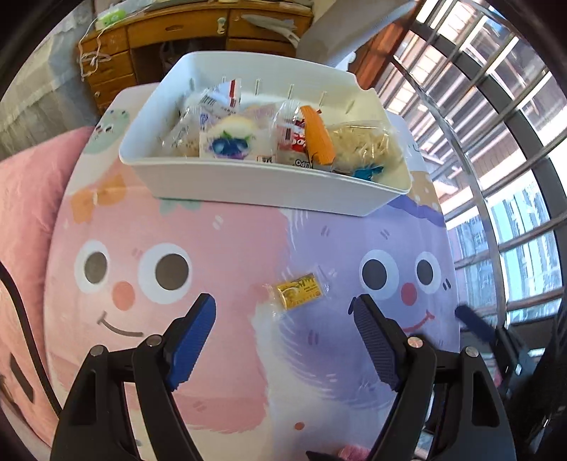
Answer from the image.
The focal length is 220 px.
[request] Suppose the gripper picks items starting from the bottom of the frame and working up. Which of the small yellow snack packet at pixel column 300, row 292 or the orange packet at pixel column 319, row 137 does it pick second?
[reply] the orange packet
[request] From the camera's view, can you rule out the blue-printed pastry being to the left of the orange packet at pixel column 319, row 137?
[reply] no
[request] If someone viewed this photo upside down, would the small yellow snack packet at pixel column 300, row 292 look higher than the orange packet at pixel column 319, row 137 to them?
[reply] yes
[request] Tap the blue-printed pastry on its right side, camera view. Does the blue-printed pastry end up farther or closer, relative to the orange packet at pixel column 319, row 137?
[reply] farther
